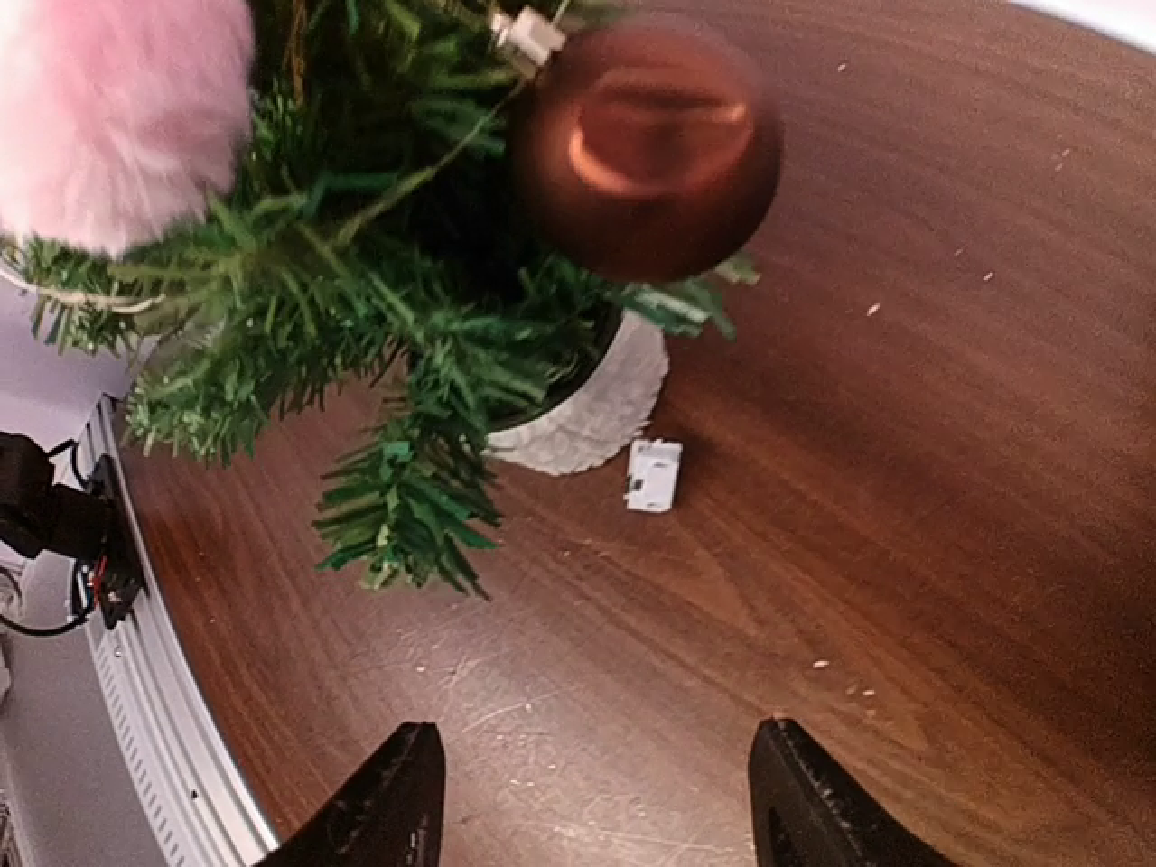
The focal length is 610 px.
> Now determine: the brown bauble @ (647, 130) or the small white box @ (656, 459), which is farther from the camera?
the small white box
